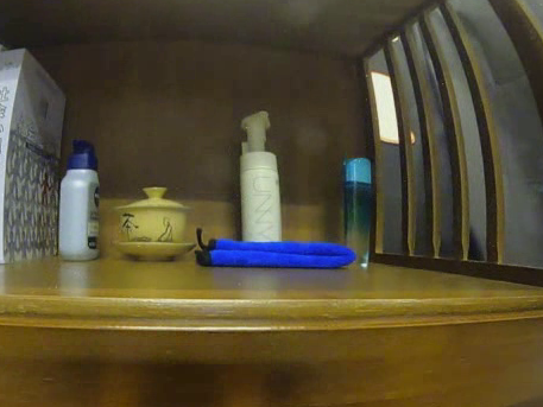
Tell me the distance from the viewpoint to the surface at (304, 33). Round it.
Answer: 51 centimetres
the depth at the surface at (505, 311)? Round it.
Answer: 17 centimetres
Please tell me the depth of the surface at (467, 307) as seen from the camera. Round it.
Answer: 17 centimetres
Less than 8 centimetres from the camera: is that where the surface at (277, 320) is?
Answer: no
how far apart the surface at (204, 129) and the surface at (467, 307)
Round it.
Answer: 43 centimetres
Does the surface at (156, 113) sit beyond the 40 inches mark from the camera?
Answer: no
